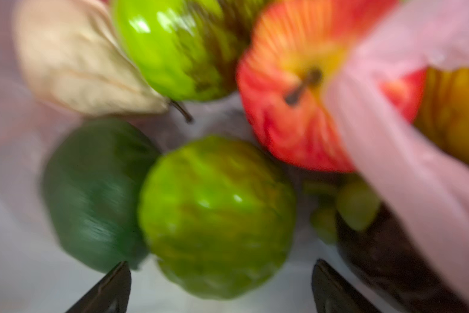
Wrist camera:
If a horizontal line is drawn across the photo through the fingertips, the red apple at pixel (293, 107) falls above it.
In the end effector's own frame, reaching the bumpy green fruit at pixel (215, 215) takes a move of 0.00 metres to the left, 0.04 metres up and 0.01 metres back.
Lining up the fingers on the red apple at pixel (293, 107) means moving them 0.03 metres to the right and 0.07 metres up.
